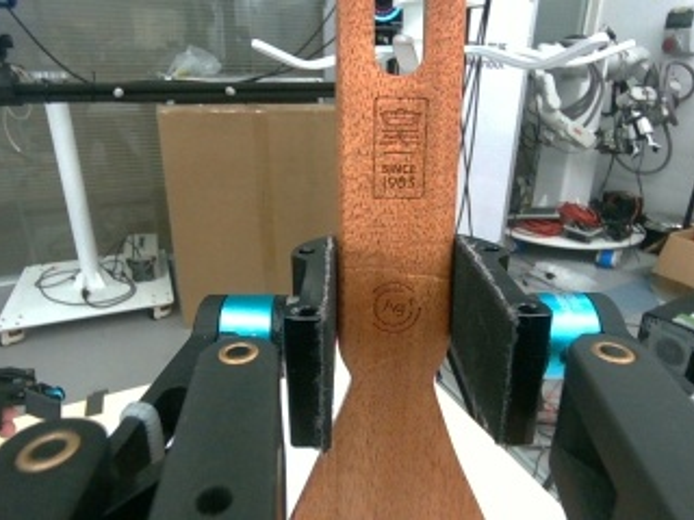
<question>How far back from the lens is the spot at column 651, row 276?</question>
<answer>2.46m</answer>
<question>The spot at column 16, row 113 and the spot at column 413, row 362: which one is nearer to the camera?</question>
<answer>the spot at column 413, row 362</answer>
<question>Tell me how far into the scene the spot at column 408, row 141 sits, measured from the camera.</question>
<answer>0.10m</answer>
<question>camera to the spot at column 70, row 391 distance pls</question>
<answer>1.59m</answer>
